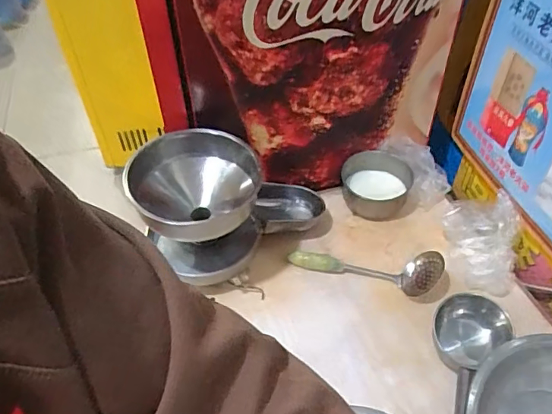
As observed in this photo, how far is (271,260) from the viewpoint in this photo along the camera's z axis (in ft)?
3.61

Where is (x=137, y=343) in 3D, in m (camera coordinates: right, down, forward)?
(-0.080, 0.079, 0.286)

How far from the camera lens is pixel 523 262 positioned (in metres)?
1.08

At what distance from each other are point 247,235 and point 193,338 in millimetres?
824

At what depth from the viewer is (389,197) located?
115.0cm

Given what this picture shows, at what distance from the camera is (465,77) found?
122.9cm

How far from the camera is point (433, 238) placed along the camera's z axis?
1119 mm

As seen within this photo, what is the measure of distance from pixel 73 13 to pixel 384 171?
1131 millimetres

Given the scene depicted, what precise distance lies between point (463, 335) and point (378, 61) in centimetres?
59.8

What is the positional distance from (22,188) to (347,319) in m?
0.84

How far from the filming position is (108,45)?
1.67 m

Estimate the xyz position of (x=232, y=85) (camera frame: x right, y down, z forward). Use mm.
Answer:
(-90, -256, 1039)

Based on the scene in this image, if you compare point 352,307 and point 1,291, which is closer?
point 1,291

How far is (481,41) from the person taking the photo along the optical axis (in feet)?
3.75

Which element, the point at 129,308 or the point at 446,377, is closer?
the point at 129,308

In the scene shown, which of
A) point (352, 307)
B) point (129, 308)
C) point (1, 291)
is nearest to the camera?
point (1, 291)

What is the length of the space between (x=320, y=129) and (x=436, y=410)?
65.0 centimetres

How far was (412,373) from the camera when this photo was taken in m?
0.91

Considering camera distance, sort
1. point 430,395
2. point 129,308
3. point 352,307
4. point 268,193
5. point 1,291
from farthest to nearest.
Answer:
point 268,193
point 352,307
point 430,395
point 129,308
point 1,291

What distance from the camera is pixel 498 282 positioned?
1.02m

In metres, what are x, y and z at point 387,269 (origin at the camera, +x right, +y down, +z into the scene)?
(0.249, 0.139, 1.064)

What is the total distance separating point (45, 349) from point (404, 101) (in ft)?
3.41
